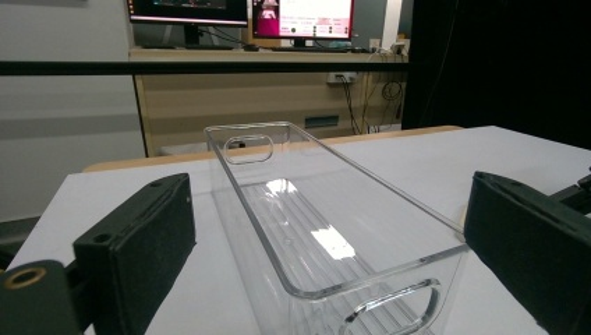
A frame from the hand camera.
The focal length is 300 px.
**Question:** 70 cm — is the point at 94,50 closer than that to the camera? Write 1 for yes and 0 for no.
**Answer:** 0

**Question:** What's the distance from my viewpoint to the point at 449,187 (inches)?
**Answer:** 14.8 in

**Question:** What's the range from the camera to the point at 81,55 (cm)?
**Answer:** 114.3 cm

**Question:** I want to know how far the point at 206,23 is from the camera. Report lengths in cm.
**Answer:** 164.9 cm

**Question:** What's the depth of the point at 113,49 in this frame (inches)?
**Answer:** 46.3 in

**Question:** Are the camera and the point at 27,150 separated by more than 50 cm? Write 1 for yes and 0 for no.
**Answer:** 1

